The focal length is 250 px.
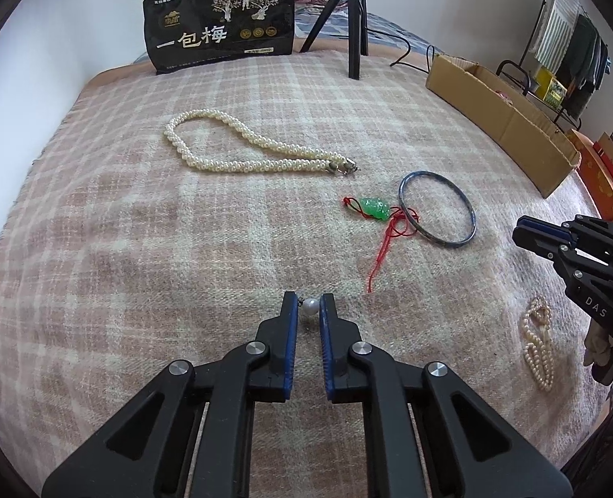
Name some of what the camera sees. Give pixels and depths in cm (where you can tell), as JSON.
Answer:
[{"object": "green jade pendant", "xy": [373, 208], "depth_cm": 16.0}, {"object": "thin pearl strand", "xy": [540, 347]}, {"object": "blue bangle", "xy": [437, 209]}, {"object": "pearl earring", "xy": [310, 306], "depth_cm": 12.4}, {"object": "thick pearl necklace", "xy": [241, 153]}]

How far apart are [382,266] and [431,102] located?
271 millimetres

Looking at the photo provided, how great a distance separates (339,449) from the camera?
0.309 ft

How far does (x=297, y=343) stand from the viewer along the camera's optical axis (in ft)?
0.39

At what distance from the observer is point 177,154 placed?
17.5 centimetres

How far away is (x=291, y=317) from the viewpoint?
0.304ft

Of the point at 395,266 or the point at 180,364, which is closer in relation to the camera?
the point at 180,364

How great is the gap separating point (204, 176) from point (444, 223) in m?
0.18

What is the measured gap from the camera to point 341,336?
84 mm

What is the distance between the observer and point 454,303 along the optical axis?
133mm

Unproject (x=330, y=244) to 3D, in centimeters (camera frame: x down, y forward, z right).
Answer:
(-0.3, 14.7, 1.4)

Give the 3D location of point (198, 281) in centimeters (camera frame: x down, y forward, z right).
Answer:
(1.8, 12.8, -6.0)

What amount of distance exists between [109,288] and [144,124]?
18.1cm

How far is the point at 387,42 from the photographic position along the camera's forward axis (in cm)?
48.6

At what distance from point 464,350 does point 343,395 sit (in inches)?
4.08

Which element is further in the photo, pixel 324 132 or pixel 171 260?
pixel 324 132

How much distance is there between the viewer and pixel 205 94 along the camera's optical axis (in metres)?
0.23

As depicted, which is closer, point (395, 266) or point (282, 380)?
point (282, 380)
